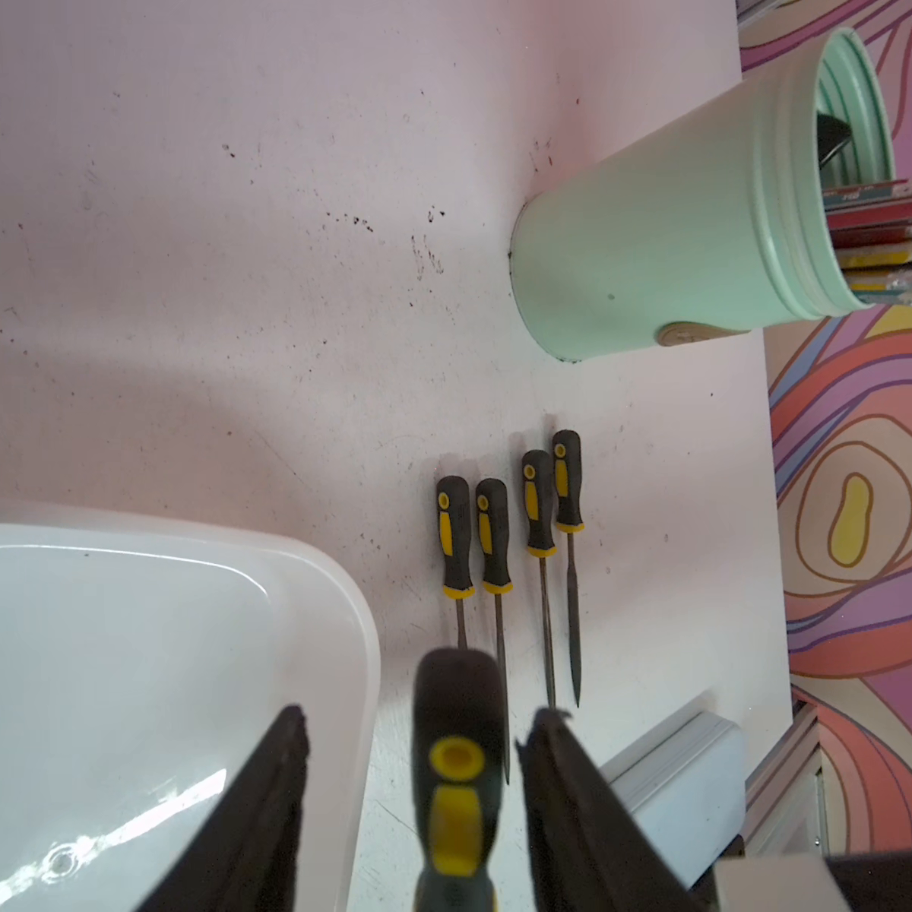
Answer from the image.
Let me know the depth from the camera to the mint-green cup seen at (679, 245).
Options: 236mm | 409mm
236mm
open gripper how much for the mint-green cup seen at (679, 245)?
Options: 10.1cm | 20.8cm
10.1cm
